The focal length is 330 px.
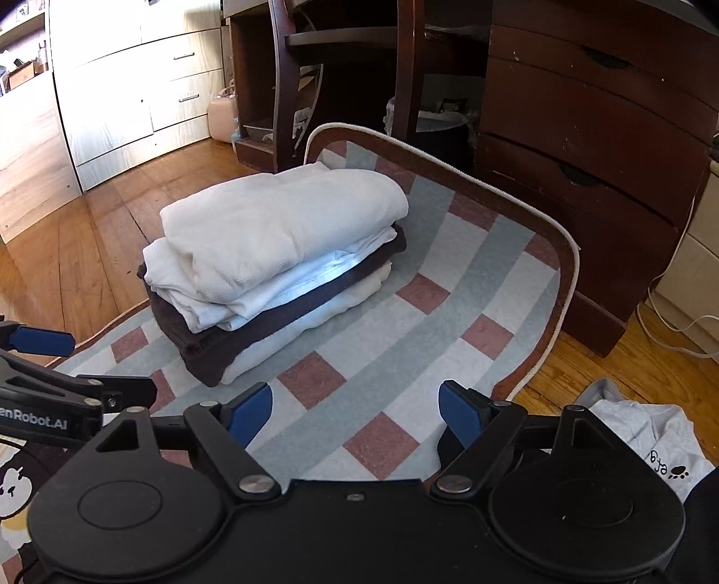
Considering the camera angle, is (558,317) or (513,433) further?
(558,317)

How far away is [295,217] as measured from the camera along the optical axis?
0.37 metres

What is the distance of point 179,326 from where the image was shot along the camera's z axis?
36.8cm

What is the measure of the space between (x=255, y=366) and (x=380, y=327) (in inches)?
7.26

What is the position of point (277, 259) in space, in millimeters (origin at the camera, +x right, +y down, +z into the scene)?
(-84, -59, 358)

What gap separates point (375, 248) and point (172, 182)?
2.863 ft

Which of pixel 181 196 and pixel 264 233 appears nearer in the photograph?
pixel 264 233

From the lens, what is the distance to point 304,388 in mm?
419

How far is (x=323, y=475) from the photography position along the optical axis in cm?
34.0

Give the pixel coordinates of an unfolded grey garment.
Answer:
(638, 431)

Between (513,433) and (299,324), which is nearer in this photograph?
(513,433)

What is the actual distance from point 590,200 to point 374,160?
33.0 cm

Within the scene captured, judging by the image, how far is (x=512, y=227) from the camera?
1.420ft

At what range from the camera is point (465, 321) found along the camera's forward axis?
1.575 feet

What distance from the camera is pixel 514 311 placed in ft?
1.53

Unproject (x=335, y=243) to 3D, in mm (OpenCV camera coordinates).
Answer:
(-24, -86, 409)

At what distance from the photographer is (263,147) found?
900 millimetres

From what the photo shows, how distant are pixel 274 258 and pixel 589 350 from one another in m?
0.52
